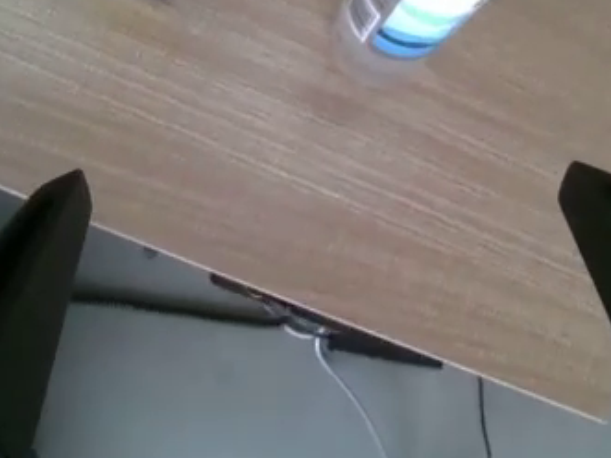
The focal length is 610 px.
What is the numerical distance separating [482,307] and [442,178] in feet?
0.27

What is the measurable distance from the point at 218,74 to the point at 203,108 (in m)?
0.02

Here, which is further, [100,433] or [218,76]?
[100,433]

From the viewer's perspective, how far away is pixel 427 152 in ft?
1.21

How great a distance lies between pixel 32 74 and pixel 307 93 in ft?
0.51

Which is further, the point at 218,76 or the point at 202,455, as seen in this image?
the point at 202,455

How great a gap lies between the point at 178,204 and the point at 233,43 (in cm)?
10.0

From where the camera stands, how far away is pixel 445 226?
37.0 centimetres

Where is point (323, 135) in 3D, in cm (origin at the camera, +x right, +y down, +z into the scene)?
(1.1, -5.5, 35.8)

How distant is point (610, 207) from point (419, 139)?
26.5 centimetres

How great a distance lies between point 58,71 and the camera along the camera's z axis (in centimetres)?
32.8

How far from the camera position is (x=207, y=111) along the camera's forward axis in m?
0.34

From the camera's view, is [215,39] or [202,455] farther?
[202,455]

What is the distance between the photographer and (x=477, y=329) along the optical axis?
0.37 m

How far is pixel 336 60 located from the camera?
361 millimetres

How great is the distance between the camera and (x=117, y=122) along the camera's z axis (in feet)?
1.09

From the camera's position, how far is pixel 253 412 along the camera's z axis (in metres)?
1.10

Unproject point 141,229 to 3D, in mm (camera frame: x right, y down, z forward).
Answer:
(-92, 0, 333)

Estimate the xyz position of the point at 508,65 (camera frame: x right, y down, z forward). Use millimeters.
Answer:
(127, -103, 382)

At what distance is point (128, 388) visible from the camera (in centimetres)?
106.6
